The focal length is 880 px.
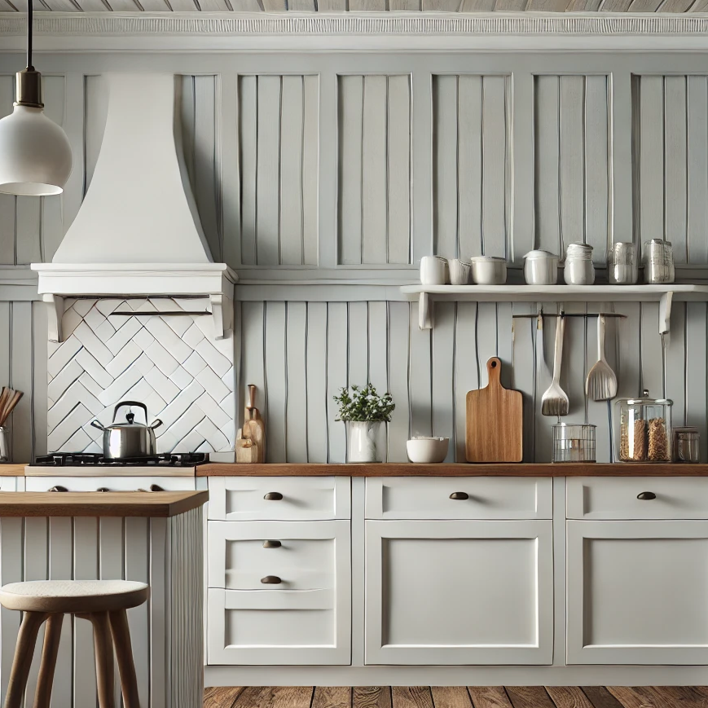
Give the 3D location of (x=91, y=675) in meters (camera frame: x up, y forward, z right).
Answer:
(-0.88, 2.43, -0.72)

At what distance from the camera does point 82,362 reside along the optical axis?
3.98 m

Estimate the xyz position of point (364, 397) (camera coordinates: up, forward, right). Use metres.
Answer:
(-0.19, 3.84, 0.05)

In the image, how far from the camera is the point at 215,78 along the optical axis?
4019mm

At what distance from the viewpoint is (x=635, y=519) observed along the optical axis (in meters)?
3.58

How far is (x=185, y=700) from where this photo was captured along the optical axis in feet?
8.58

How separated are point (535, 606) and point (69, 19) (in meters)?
3.27

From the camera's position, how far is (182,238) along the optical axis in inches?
149

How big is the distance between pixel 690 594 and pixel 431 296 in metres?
1.62

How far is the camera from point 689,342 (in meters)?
3.97

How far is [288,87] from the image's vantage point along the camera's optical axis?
13.2 feet

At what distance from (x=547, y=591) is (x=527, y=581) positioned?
0.09 m

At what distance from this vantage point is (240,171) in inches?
158

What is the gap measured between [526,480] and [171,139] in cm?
215

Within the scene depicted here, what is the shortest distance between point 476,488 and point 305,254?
130 cm

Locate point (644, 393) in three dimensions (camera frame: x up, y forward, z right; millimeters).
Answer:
(-176, 3893, 1283)

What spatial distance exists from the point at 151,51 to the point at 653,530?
3.02m

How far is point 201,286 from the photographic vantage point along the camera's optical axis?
3.68 m
